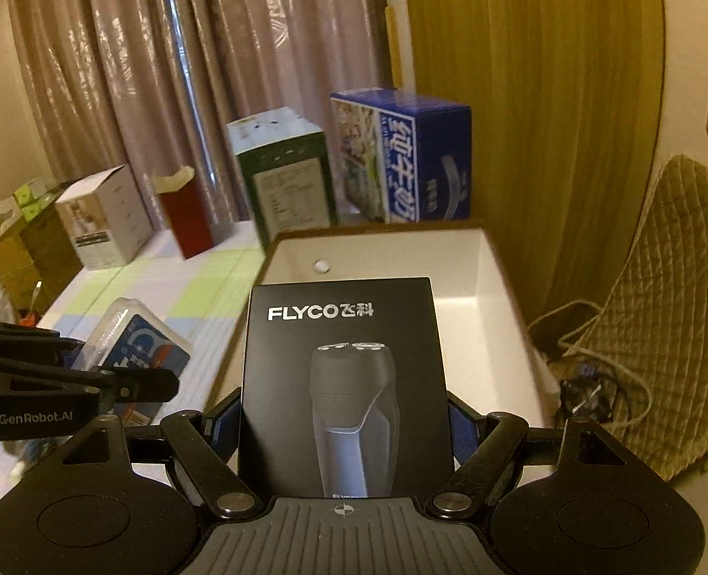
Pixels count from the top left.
<question>Under 1.2 m from the camera, the spot at pixel column 404, row 27?</question>
<answer>Yep.</answer>
<question>does the spot at pixel column 375, row 77 sit further than 3 m away from the lens</question>
<answer>Nope.</answer>
<question>How far is the spot at pixel column 209, row 471 from me, looking through this camera? (Unit: metres) Leave out the unit.</question>
<answer>0.064</answer>
<question>The spot at pixel column 536, row 263 from the spot at pixel column 421, row 168, distance? (Unit: metres) Leave out the unit.</question>
<answer>0.426</answer>
<question>Does the camera see the spot at pixel column 172, row 203 from a shorter distance than the spot at pixel column 421, row 168?</question>
<answer>Nope.</answer>
<question>The spot at pixel column 138, row 85 vs the spot at pixel column 536, row 263: is the first one nearer the camera?</question>
<answer>Nope.</answer>
<question>Please determine how far apart the spot at pixel column 138, row 85 and the spot at pixel column 404, row 27 are. (Unit: metres) Leave out the unit.</question>
<answer>1.335</answer>
